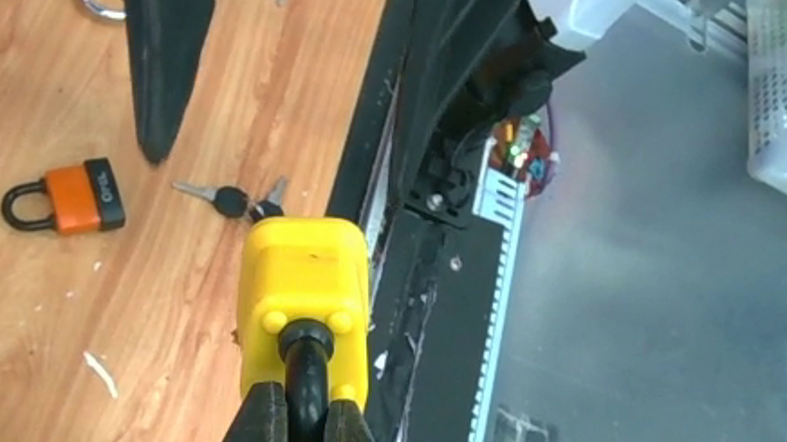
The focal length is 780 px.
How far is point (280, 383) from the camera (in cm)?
15.6
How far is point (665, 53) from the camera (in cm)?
79.5
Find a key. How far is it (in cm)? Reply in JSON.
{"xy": [230, 201], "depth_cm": 55.0}
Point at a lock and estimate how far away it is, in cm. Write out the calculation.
Pixel: (80, 188)
Edges: (4, 218), (120, 190)
Apparent size = sqrt((120 - 4)^2 + (218 - 190)^2) = 119 px
Actual size: about 7.4 cm
Distance from the camera = focal length * actual size / apparent size = 780 * 7.4 / 119 = 48.5 cm
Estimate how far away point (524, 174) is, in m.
0.667
